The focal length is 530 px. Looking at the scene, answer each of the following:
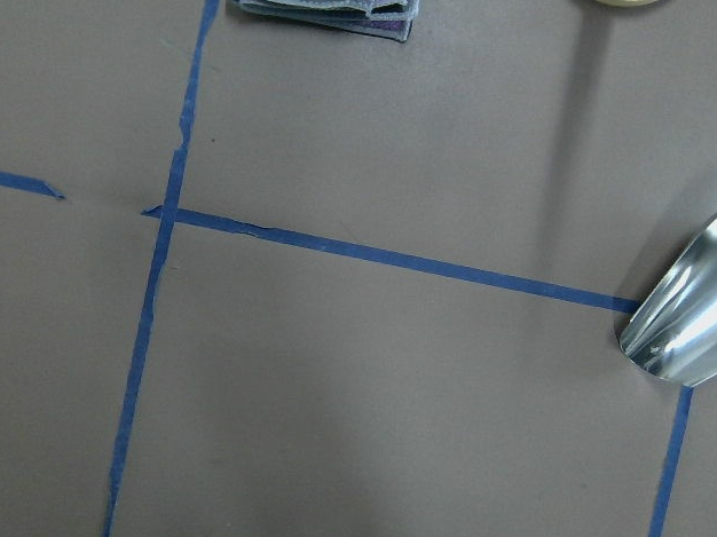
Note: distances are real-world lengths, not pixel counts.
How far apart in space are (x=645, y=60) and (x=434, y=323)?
0.808 ft

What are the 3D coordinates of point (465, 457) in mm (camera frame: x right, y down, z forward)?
(79, 140, 391)

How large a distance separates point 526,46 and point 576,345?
221 mm

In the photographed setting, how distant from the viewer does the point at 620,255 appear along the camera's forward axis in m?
0.388

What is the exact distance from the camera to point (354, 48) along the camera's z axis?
0.378 metres

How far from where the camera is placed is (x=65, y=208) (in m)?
0.377

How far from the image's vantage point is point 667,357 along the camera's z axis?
377 millimetres

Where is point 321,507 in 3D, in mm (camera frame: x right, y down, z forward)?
(-27, 176, 390)

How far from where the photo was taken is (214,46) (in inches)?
14.77

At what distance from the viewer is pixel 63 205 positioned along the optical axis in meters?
0.377

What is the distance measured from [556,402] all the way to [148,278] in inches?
12.23

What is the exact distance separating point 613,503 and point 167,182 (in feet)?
1.325

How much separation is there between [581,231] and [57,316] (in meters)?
0.383

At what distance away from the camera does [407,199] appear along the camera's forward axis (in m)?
0.383

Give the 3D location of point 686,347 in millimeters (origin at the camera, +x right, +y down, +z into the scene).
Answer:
(233, 56, 374)

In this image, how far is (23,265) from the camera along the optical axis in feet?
1.240

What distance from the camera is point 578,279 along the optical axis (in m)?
0.388

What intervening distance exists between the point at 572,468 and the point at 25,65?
0.491m
